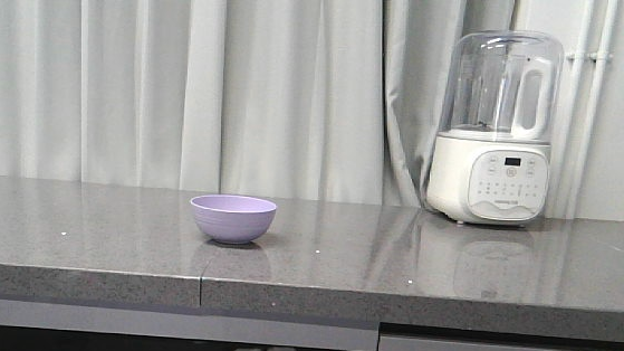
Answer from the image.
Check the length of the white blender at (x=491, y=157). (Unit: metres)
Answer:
That's around 0.366 m.
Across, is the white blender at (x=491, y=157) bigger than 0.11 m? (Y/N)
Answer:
Y
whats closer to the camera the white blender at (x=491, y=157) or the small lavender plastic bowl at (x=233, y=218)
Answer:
The small lavender plastic bowl is closer.
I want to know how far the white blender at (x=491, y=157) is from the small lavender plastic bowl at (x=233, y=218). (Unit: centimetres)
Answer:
Roughly 54.6 cm.
